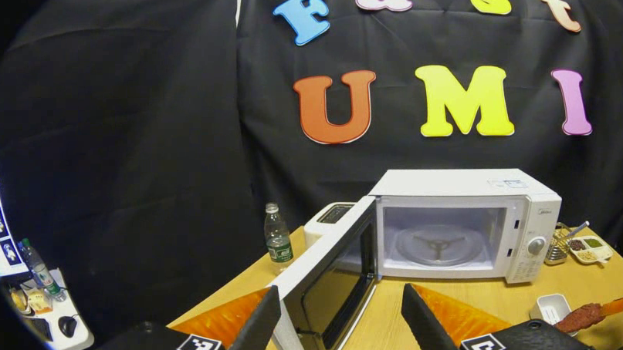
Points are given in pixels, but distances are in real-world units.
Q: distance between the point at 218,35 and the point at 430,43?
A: That's roughly 83.9cm.
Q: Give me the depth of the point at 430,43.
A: 69.3cm or so.
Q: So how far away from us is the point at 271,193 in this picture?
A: About 98.9cm.
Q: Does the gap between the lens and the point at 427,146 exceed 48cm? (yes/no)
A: Yes.
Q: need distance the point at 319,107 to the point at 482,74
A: Roughly 60.8cm in a straight line.
